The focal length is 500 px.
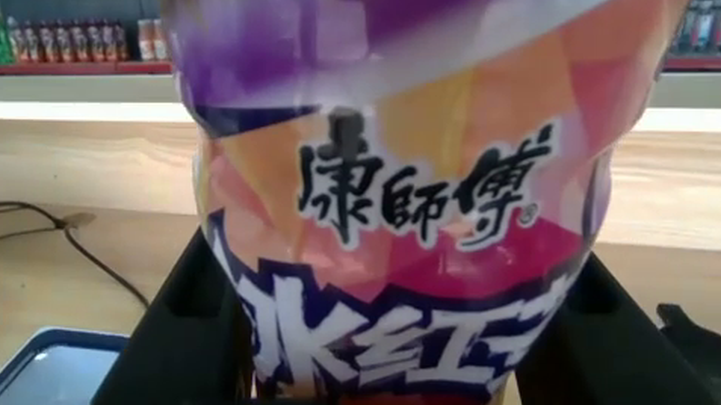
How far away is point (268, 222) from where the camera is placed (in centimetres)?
6.1

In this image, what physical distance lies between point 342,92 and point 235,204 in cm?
2.1

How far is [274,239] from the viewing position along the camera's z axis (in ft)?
0.202

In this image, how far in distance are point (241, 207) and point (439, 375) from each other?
3.7 cm

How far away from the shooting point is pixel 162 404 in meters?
0.065

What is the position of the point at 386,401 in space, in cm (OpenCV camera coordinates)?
(0.4, 2.9, 7.4)

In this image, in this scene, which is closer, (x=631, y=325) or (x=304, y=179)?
(x=304, y=179)

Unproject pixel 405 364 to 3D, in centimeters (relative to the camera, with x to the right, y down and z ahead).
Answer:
(0.6, 2.3, 7.0)

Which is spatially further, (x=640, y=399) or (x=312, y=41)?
(x=640, y=399)

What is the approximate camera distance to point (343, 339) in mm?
67

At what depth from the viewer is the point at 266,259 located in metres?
0.064

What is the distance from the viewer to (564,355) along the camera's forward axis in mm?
78

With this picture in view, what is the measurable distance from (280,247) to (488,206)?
2.6 cm

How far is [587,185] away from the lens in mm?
62

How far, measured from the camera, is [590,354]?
76 mm

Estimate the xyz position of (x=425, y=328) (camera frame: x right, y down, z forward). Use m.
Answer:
(0.008, 0.017, 0.066)

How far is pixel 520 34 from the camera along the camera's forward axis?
1.92 inches

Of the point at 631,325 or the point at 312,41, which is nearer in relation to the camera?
the point at 312,41

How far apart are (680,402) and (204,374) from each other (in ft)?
0.214

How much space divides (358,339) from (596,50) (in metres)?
0.045
